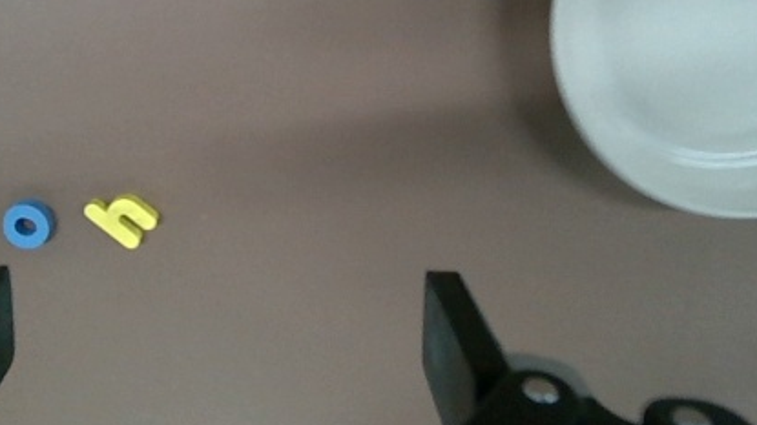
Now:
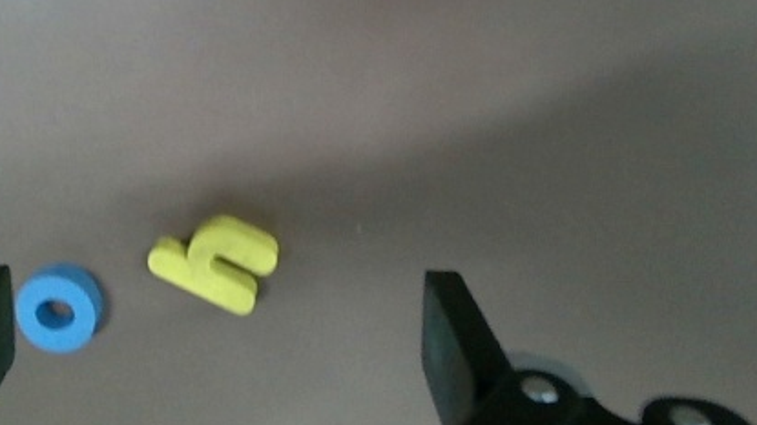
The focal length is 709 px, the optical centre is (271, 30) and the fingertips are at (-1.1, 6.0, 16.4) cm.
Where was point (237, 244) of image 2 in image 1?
[135, 210]
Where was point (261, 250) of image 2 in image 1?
[148, 216]
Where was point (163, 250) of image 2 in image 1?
[94, 205]
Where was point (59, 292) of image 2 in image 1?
[29, 215]
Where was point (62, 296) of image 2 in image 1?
[31, 217]
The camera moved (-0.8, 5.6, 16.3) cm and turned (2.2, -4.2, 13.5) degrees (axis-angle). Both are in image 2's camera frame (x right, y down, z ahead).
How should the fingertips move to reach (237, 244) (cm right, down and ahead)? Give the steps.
Match in image 1: (135, 210)
Lens distortion: small, but the point shifts too little to triangulate reliably
Estimated depth ≈ 20.1 cm
Right of the camera = (x - centre x) × depth / focal length = (237 - 271) × 20.1 / 709 = -1.0 cm
Down from the camera = (y - centre y) × depth / focal length = (244 - 30) × 20.1 / 709 = 6.1 cm
Offset = (right, down, depth) - fingertips = (-1.0, 6.1, 20.1) - (-1.1, 6.0, 16.4) = (0.1, 0.1, 3.7) cm
Is that point where the fingertips would close? no
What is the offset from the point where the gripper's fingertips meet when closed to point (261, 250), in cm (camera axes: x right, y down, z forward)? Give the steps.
Match in image 1: (148, 216)
Lens distortion: small, but the point shifts too little to triangulate reliably
Estimated depth ≈ 20.1 cm
Right of the camera = (x - centre x) × depth / focal length = (261 - 271) × 20.1 / 709 = -0.3 cm
Down from the camera = (y - centre y) × depth / focal length = (250 - 30) × 20.1 / 709 = 6.2 cm
Offset = (right, down, depth) - fingertips = (-0.3, 6.2, 20.1) - (-1.1, 6.0, 16.4) = (0.8, 0.2, 3.7) cm
Is that point where the fingertips would close? no
